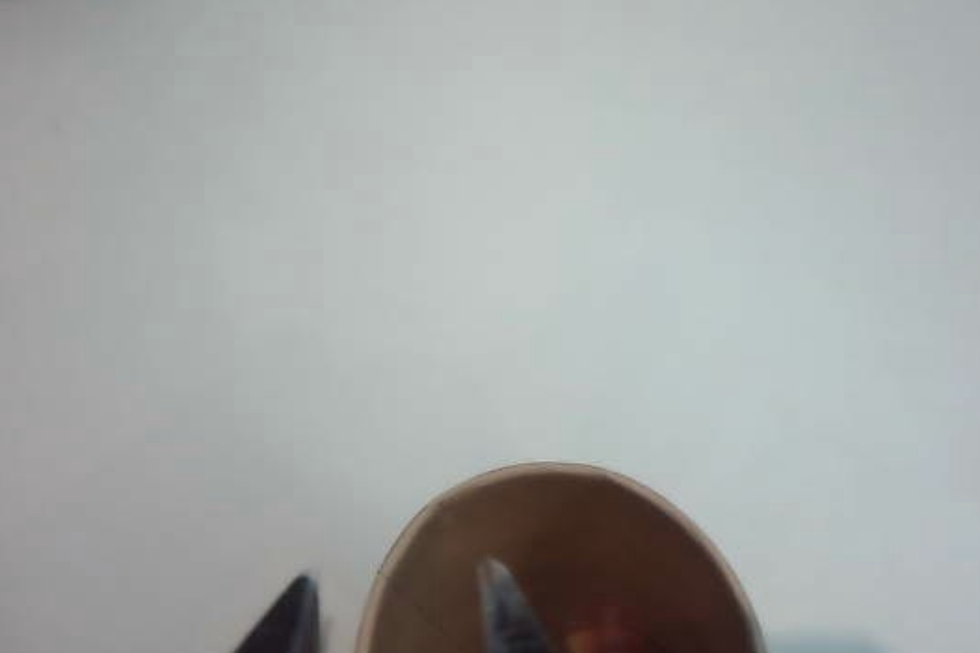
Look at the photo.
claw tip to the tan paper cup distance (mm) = 114
